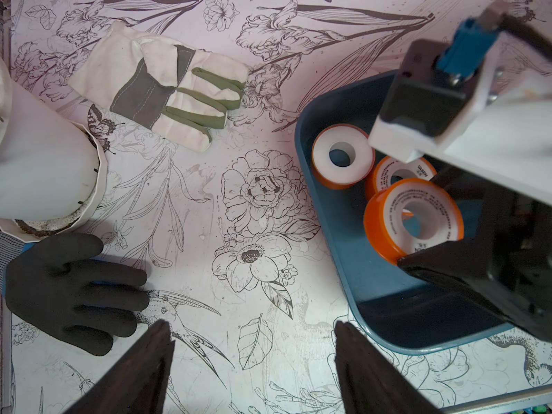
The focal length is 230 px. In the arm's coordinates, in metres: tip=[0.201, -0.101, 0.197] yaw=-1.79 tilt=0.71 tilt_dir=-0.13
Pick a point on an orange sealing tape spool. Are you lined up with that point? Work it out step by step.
Orange sealing tape spool: pixel (444, 215)
Where the gripper would land if it went straight down: (267, 286)
Offset right in the image ≈ 0.142 m
Offset up in the image ≈ 0.058 m
Image right, in the arm's axes = (cos(yaw), sin(yaw)) = (cos(-1.79), sin(-1.79)) = (-0.217, -0.976)
Image up, in the arm's axes = (-sin(yaw), cos(yaw)) = (0.976, -0.217)
Move = offset right × image right + offset up × image up = 0.142 × (-0.217, -0.976) + 0.058 × (0.976, -0.217) = (0.026, -0.151) m
New position = tip + move = (0.201, -0.101) + (0.026, -0.151) = (0.227, -0.252) m
Distance to move = √(0.026² + (-0.151)²) = 0.153 m
Lined up (within 0.02 m)? 0.153 ≥ 0.02, so no
